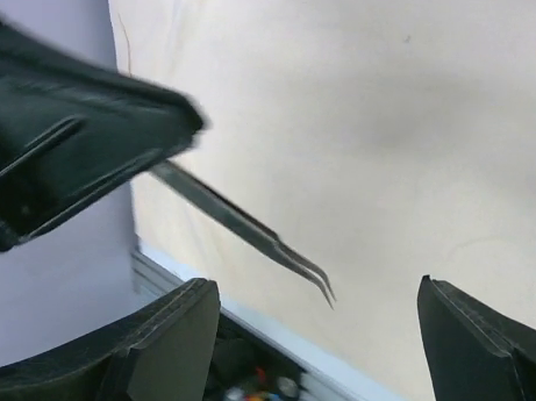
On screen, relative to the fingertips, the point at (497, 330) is lower.
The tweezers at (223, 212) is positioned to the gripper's left.
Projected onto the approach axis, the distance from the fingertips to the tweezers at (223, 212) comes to 0.03m.
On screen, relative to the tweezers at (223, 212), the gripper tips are lower.
